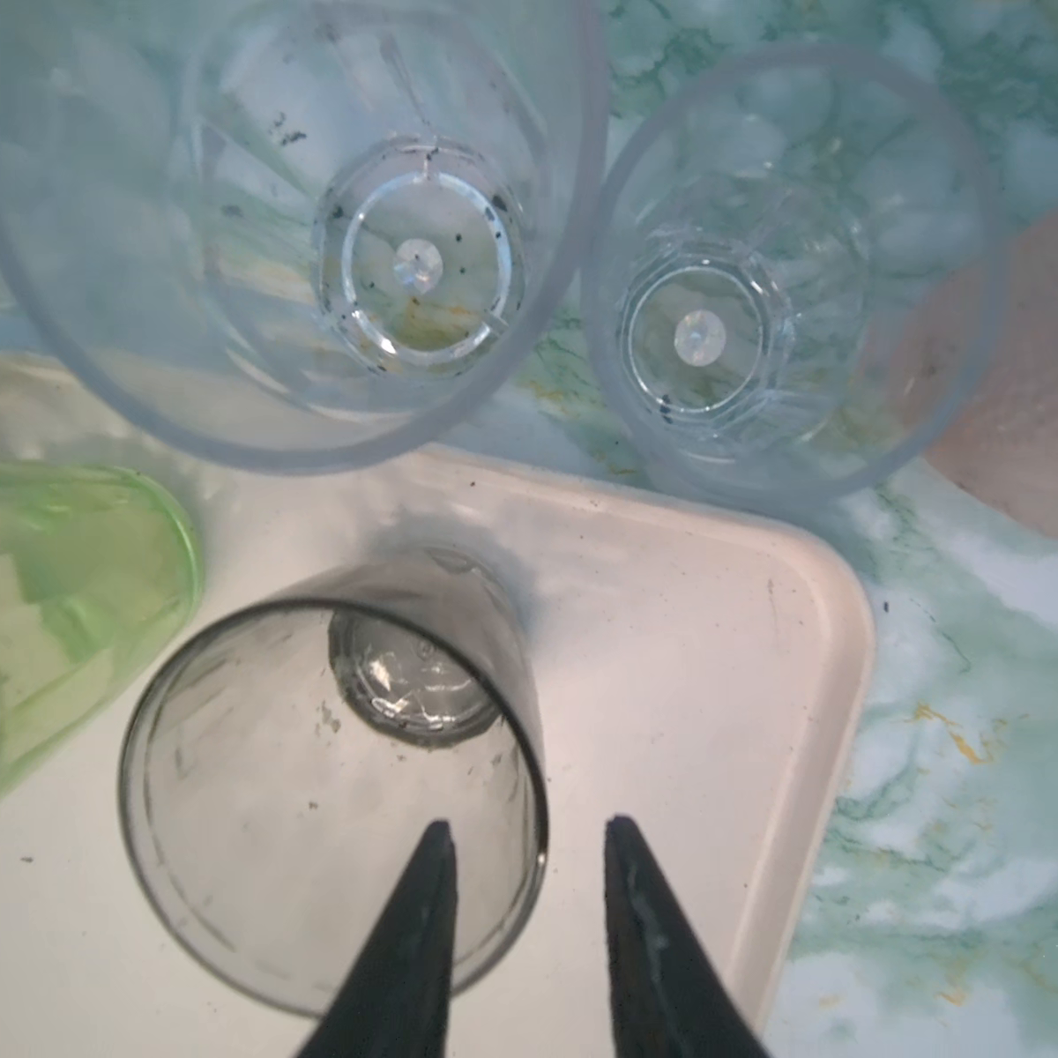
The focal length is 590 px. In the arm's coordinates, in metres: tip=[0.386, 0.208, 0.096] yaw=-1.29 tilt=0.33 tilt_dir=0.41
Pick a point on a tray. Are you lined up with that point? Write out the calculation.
Tray: at (695, 614)
Spot straight below the gripper: (521, 842)
Error right in the picture ≈ 0.046 m
Error up in the picture ≈ 0.013 m
Picture right, in the arm's axes = (cos(yaw), sin(yaw)) = (cos(-1.29), sin(-1.29)) = (0.277, -0.961)
Picture up, in the arm's axes = (-sin(yaw), cos(yaw)) = (0.961, 0.277)
Move = error right × picture right + error up × picture up = 0.046 × (0.277, -0.961) + 0.013 × (0.961, 0.277) = (0.025, -0.041) m
Goal = tip + move = (0.386, 0.208) + (0.025, -0.041) = (0.411, 0.167) m
Distance to move = √(0.025² + (-0.041)²) = 0.048 m
Lined up (within 0.02 m)? 0.048 ≥ 0.02, so no
